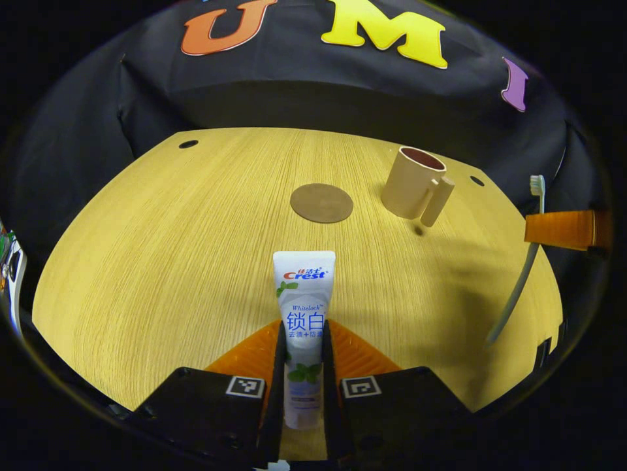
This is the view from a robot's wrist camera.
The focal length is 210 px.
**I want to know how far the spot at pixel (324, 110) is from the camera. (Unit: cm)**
47.2

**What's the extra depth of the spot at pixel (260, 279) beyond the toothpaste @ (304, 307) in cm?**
7.0

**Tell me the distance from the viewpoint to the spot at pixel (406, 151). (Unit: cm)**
27.0

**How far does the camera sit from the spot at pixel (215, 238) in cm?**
22.4

